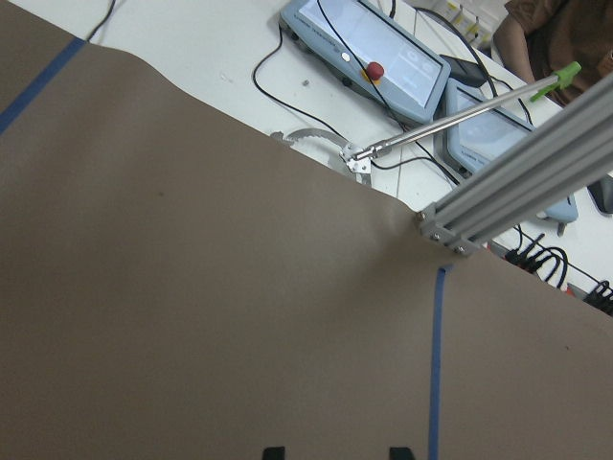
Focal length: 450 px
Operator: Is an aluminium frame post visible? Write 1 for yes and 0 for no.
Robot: 1
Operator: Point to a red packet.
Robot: Not found.
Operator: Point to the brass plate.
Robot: Not in view.
